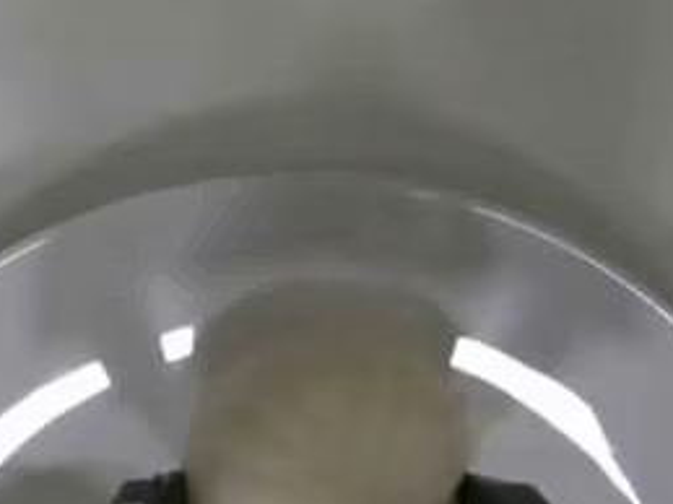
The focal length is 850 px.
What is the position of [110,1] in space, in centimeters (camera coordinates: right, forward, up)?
(-6.3, 23.5, 6.9)

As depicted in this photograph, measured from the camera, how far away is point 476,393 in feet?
0.814

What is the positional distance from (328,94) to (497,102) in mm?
49

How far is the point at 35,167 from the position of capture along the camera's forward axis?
0.767 ft

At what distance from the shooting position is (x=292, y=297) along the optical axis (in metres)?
0.233

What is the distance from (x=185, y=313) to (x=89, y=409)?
0.126 feet

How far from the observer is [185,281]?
8.91 inches

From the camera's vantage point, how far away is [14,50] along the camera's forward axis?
0.232m

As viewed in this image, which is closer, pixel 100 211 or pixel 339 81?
pixel 100 211

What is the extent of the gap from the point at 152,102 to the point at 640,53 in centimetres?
14.3

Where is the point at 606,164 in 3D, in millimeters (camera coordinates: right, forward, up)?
(79, 258, 25)

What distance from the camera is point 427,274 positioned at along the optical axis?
0.782 feet

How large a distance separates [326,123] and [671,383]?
12.3 centimetres

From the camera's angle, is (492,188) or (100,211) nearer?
(100,211)

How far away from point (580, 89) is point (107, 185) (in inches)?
5.51

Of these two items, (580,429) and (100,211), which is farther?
(580,429)

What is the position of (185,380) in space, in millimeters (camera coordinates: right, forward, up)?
(-42, 234, -36)

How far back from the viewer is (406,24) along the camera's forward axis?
248 mm

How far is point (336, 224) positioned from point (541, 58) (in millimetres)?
81

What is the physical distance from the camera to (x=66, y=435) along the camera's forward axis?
230 millimetres

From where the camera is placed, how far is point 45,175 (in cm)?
23.4
